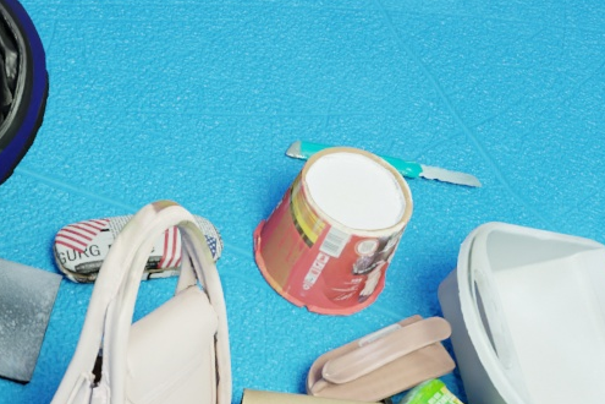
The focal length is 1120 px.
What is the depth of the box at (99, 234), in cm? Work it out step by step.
Edge pixels: (53, 252), (223, 242)
Real size: about 16.0 cm
Size in pixels = sqrt((223 - 53)^2 + (252 - 242)^2) = 170 px
Depth = focal length * real size / size in pixels = 1120 * 16.0 / 170 = 105.4 cm
